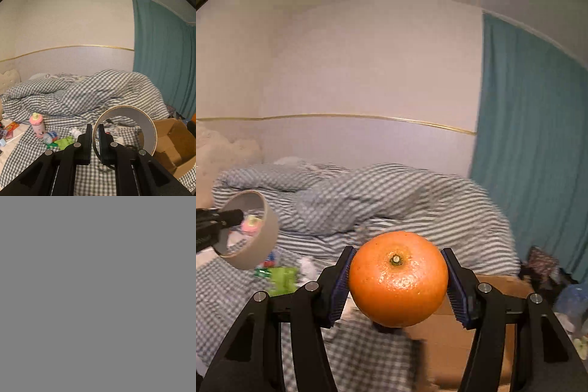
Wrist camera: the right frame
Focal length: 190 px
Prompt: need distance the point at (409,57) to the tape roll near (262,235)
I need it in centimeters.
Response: Best guess: 154.6 cm.

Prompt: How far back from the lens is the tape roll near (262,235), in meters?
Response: Somewhere near 0.132 m.

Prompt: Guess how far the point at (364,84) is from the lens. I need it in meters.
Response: About 1.278 m from the camera.

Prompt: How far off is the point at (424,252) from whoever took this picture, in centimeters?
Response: Estimated at 9.2 cm.

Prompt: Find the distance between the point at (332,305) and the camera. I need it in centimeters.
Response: Maybe 6.5 cm.

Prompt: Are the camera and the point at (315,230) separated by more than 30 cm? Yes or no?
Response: yes

